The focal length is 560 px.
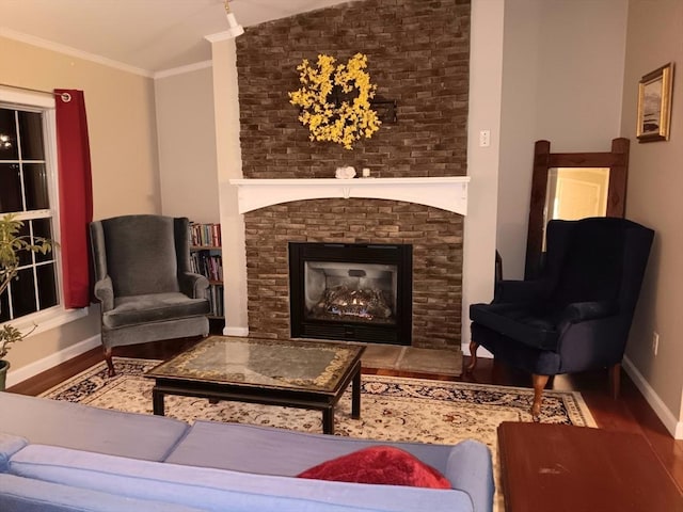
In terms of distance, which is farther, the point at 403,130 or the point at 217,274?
the point at 217,274

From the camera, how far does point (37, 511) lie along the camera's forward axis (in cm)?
110

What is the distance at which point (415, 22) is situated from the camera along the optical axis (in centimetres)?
391

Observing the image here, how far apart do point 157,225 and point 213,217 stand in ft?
2.44

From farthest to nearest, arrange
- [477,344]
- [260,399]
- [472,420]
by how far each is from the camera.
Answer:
[477,344], [472,420], [260,399]

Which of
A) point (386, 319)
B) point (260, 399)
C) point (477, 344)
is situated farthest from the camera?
point (386, 319)

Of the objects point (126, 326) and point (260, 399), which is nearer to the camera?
point (260, 399)

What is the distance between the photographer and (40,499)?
110 cm

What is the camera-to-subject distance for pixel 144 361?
4055mm

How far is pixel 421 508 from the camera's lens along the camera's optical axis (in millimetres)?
1022

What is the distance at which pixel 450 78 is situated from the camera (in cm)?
390

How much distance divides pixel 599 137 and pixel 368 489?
4.18 metres

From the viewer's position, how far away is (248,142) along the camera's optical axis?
436cm

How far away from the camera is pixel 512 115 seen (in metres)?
4.68

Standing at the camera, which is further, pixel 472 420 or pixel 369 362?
pixel 369 362

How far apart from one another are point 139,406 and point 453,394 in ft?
6.11

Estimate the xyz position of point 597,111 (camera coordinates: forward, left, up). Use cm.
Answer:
(445, -203, 115)

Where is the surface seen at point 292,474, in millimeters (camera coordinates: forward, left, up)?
(1778, 154, -694)

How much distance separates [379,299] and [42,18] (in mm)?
2957

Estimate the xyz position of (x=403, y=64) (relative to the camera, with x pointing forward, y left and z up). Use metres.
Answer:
(3.97, -0.44, 1.36)

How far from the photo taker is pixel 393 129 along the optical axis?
159 inches

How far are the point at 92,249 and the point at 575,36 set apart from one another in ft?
13.4

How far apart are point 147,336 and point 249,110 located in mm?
1850
